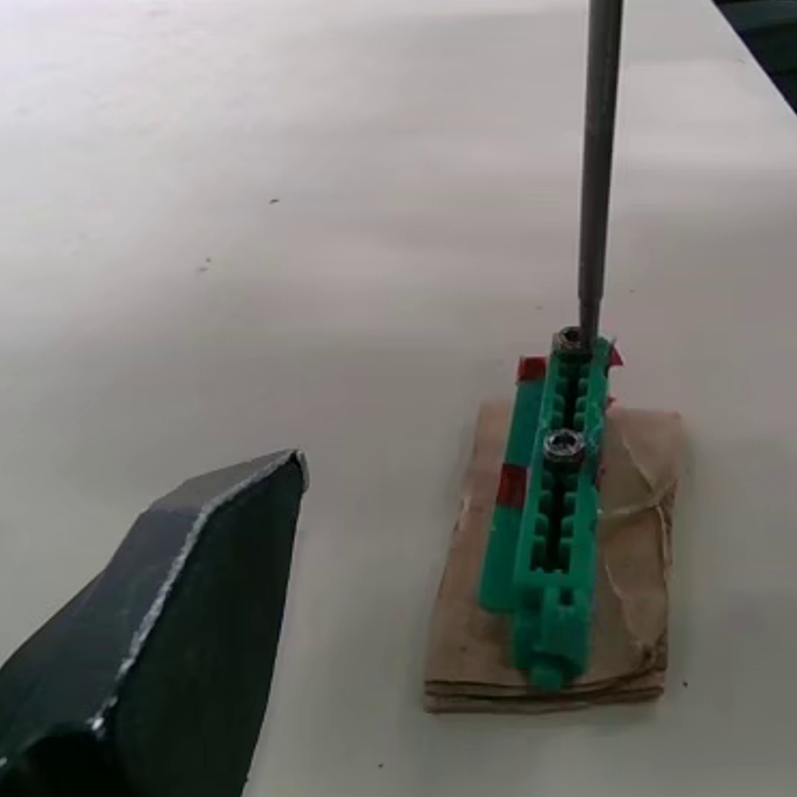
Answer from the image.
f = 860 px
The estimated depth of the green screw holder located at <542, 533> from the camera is 96 mm.
